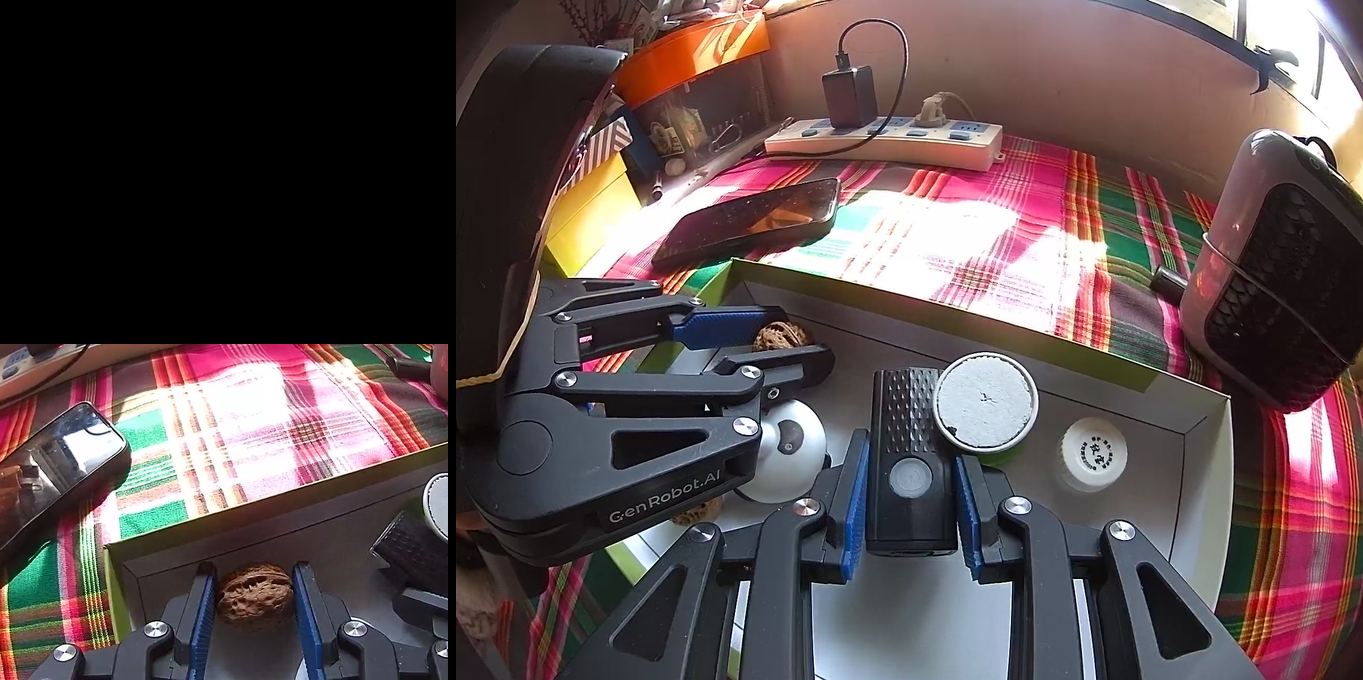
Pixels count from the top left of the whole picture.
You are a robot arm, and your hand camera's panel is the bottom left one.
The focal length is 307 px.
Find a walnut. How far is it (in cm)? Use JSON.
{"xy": [255, 596], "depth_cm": 10.1}
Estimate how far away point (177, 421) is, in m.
0.185
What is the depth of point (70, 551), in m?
0.135
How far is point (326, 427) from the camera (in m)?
0.182
